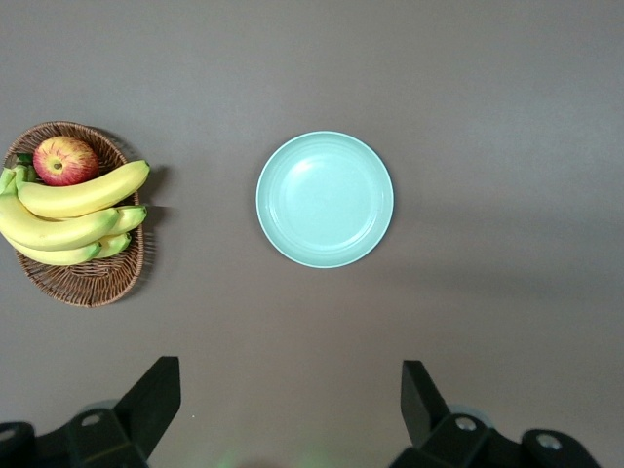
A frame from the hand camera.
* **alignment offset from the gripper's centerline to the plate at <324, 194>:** right 2 centimeters and up 9 centimeters
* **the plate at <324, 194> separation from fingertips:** 43 centimeters
